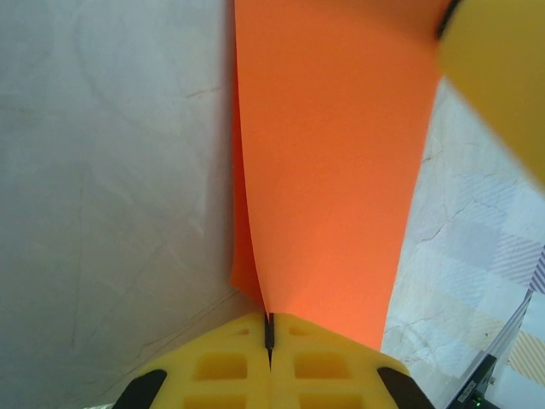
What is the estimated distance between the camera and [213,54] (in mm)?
67

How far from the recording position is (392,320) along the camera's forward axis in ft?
0.581

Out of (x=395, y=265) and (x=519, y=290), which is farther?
(x=519, y=290)

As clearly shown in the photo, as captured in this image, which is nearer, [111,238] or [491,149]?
[111,238]

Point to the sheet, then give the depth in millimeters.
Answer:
(328, 170), 103 millimeters

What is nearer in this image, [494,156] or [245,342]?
[245,342]

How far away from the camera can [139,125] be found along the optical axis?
0.202 ft

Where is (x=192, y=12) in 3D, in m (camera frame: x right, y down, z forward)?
(-0.014, -0.036, 0.062)

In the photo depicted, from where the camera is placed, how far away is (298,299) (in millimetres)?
112

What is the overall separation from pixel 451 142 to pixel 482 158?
0.174ft

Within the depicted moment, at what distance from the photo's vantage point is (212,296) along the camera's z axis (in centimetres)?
8.6

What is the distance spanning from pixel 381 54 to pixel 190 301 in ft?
0.301

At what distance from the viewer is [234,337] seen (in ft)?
0.247

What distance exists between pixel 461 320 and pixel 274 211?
0.897ft

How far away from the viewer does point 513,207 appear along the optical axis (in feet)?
0.947

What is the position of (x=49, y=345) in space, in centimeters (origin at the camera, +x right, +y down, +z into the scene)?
(-4.1, 2.6, 6.2)

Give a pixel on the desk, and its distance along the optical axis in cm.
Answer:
(102, 170), 6.0 cm

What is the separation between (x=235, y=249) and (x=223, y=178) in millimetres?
20

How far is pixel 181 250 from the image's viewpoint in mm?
76
